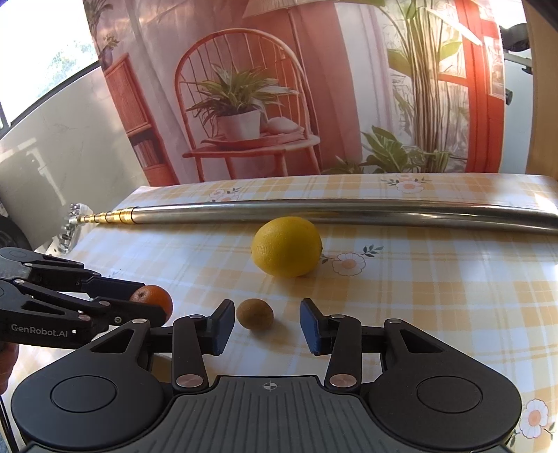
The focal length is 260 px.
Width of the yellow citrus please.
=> 62 millimeters.
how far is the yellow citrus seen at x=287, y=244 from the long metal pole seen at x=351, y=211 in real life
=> 92 millimeters.
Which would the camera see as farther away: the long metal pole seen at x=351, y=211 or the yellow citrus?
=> The long metal pole.
